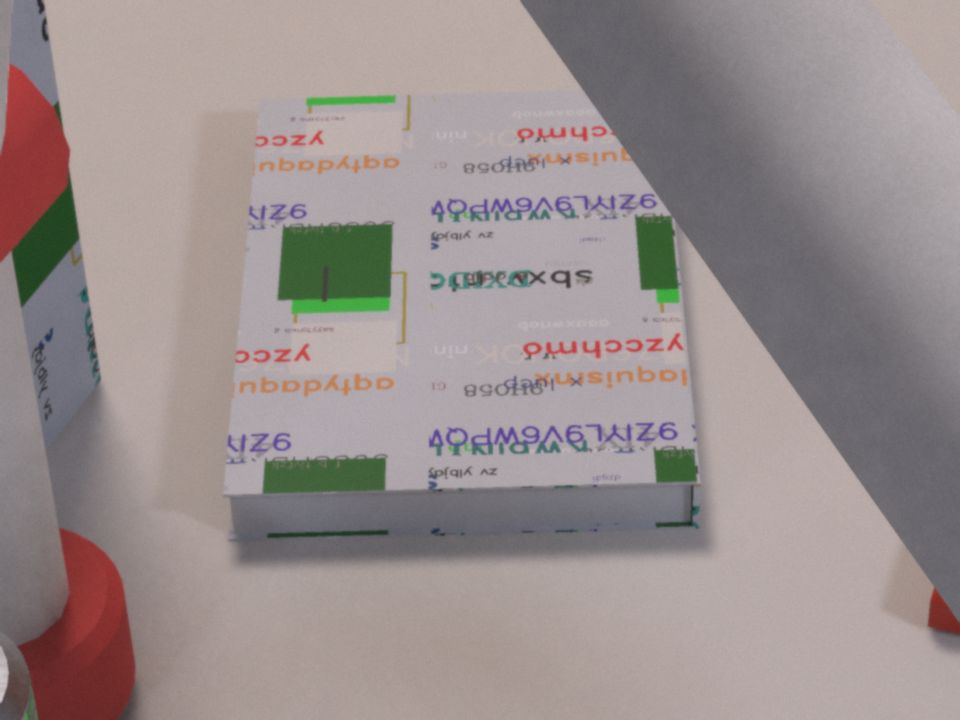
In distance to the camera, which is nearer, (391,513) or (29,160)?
(29,160)

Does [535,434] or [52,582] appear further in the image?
[535,434]

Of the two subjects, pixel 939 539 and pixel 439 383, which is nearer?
pixel 939 539

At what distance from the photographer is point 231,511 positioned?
0.816 meters

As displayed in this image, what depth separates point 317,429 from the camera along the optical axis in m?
0.830

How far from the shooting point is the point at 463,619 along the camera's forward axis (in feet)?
2.604

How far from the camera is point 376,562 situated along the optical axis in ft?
2.666

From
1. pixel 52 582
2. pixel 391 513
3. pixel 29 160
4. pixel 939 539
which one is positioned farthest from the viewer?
pixel 391 513

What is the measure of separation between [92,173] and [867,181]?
0.618 meters

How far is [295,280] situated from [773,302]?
1.684 feet

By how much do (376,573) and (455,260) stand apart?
0.405 feet

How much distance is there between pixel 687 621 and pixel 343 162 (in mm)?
221

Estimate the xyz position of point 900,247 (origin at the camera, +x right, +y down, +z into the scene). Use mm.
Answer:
(54, -14, 370)

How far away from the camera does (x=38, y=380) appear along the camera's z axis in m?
0.838

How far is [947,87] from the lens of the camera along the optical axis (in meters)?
0.985

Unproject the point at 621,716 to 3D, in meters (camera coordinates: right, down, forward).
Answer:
(0.038, 0.095, 0.764)

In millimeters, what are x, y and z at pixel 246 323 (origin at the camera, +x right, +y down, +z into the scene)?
(-71, -11, 869)

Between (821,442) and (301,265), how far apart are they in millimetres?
171

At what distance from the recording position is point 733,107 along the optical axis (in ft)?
1.249

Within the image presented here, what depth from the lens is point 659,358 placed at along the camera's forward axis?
0.850 metres

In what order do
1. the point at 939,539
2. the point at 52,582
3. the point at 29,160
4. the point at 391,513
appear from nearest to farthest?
the point at 939,539 → the point at 29,160 → the point at 52,582 → the point at 391,513

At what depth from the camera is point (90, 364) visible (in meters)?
0.868

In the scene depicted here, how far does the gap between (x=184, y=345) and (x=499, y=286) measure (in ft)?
0.328
